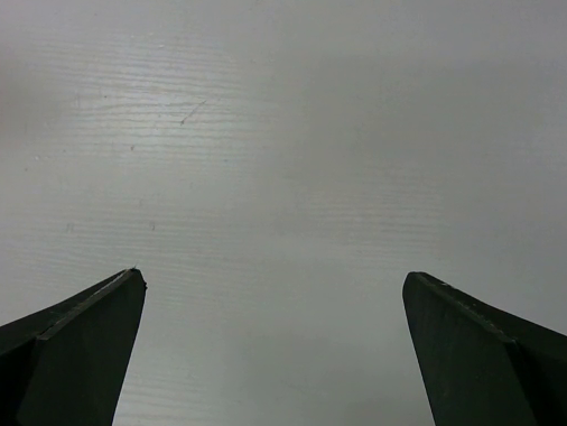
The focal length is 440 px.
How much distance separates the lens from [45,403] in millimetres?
87

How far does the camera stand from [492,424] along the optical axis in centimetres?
8.9

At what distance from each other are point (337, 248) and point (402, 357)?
0.252 ft

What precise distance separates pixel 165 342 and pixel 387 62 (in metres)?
0.222

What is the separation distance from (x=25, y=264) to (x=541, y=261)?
0.320 metres

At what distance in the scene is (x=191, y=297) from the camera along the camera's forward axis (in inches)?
10.66

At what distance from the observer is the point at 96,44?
278 mm

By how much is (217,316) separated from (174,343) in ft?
0.105

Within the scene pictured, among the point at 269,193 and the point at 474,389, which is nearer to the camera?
the point at 474,389

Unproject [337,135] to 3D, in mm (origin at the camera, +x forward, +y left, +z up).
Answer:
(274, -33, 48)

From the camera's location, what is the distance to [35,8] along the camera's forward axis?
10.99 inches

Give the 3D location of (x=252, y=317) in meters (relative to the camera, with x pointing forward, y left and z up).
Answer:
(0.270, 0.019, -0.064)

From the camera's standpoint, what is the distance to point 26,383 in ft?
0.262

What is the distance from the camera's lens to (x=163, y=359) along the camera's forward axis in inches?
10.60

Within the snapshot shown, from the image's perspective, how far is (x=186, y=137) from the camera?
275mm

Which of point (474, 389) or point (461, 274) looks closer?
point (474, 389)

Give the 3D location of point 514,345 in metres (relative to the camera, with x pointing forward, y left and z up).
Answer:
(0.082, -0.043, -0.025)

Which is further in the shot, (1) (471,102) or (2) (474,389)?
(1) (471,102)

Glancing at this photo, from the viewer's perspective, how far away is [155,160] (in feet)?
0.901

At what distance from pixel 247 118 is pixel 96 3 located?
12.3cm

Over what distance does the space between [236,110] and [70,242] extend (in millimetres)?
134
